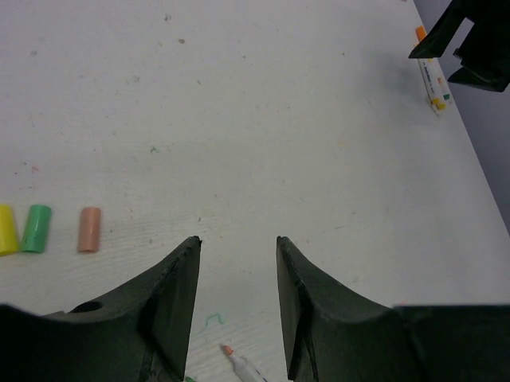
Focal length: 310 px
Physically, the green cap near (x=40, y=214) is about 1 in in length.
